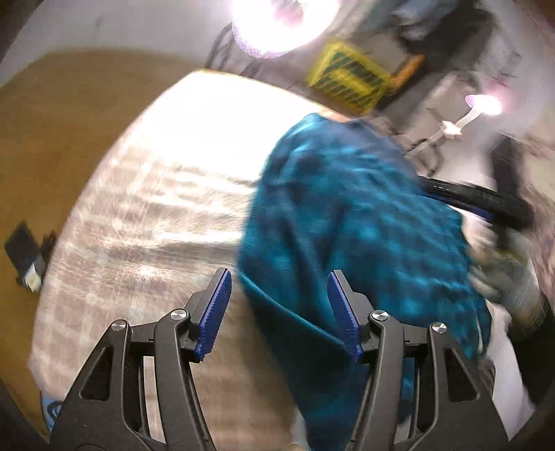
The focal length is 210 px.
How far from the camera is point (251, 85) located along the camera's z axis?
0.42 meters

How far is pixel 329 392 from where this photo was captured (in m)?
0.14

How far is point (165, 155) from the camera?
0.23 metres

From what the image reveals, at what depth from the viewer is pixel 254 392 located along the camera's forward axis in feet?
0.44

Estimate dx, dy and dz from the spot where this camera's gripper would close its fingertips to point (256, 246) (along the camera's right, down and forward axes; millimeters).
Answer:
(-22, -10, 83)

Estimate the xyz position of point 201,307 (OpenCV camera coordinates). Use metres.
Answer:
(-0.035, 0.038, 0.087)

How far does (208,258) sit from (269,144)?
0.20 metres

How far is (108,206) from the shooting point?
0.16m

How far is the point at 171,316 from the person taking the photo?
77mm

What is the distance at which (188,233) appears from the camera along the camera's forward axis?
0.606 ft

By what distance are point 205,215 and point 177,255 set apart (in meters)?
0.05

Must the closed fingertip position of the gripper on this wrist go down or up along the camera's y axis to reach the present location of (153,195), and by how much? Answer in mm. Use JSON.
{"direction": "up", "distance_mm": 62}

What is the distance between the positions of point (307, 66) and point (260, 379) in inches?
44.15

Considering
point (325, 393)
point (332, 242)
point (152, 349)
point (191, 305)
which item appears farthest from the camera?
point (332, 242)

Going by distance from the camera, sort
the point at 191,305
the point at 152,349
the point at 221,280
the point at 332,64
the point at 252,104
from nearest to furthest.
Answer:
the point at 152,349, the point at 191,305, the point at 221,280, the point at 252,104, the point at 332,64

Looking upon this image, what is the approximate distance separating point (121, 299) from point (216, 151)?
20.6 cm

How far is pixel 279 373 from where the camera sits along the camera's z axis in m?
0.15

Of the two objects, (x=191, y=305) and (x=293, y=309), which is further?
(x=293, y=309)

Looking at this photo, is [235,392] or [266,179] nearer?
[235,392]

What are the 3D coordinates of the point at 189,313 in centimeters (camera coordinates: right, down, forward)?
(-3.8, 3.9, 8.1)

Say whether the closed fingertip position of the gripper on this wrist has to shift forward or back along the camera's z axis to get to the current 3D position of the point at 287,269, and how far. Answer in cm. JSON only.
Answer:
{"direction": "forward", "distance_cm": 7.3}

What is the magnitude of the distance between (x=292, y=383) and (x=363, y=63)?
1.11 m

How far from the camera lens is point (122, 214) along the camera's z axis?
0.550 feet

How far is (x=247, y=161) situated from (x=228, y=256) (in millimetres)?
134

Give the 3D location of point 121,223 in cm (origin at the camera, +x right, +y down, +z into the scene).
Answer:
(-14.8, 0.2, 16.3)

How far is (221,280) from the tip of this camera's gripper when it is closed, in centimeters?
3.6
